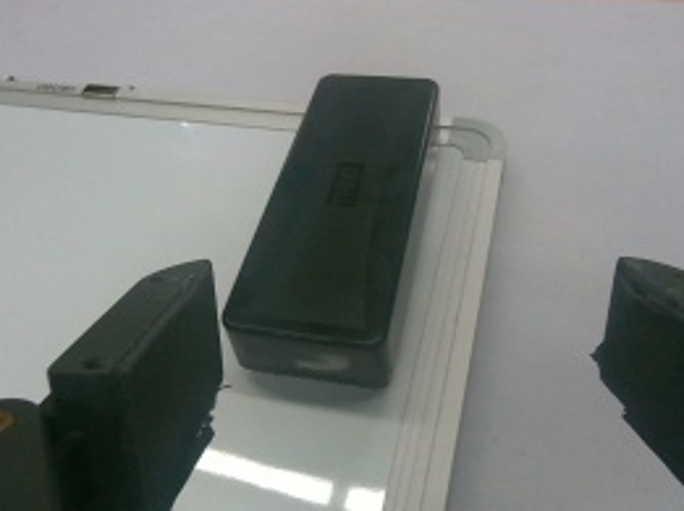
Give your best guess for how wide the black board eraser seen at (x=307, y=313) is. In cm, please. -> 4.9 cm.
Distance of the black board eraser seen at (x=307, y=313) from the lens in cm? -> 16.7 cm.
